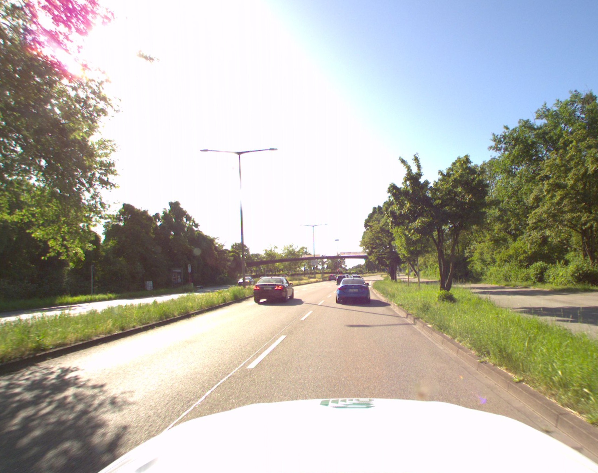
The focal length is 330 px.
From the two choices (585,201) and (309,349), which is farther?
(585,201)

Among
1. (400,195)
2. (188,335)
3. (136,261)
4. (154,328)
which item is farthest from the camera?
(136,261)

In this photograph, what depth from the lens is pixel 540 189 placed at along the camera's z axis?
18246 millimetres

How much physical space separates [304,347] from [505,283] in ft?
77.8

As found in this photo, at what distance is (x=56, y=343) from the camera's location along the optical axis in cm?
736

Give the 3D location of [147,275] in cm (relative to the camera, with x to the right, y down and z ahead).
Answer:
(-2020, 556, 4814)

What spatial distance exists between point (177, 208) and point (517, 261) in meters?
49.8

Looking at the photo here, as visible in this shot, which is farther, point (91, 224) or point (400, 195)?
point (400, 195)

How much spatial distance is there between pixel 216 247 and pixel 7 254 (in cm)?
4205

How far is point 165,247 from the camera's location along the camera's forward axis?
180 ft

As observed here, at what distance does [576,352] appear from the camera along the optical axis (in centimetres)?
405

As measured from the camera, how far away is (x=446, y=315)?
840 cm

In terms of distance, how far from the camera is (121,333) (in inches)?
354

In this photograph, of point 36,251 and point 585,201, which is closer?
point 585,201

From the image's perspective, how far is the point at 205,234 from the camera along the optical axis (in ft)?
207

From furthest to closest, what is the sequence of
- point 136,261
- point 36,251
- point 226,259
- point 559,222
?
point 226,259, point 136,261, point 36,251, point 559,222

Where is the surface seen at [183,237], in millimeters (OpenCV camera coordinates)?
(-18169, 434, 56823)

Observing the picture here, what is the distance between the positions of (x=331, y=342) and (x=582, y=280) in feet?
58.5

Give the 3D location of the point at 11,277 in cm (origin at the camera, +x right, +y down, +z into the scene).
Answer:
(-2392, 365, 3133)

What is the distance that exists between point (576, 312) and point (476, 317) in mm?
3526

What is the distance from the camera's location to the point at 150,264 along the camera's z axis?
48.7 meters

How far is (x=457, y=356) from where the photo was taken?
18.6ft

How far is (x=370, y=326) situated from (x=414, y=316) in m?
1.87
